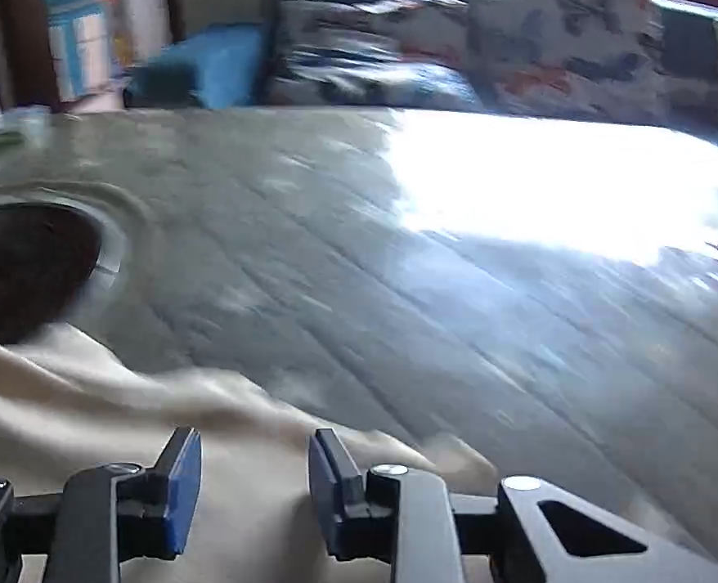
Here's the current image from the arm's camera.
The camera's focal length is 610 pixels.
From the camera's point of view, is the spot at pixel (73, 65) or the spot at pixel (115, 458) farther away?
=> The spot at pixel (73, 65).
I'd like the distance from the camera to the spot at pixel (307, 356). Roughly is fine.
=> 10 inches.
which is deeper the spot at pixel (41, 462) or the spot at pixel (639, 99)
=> The spot at pixel (639, 99).
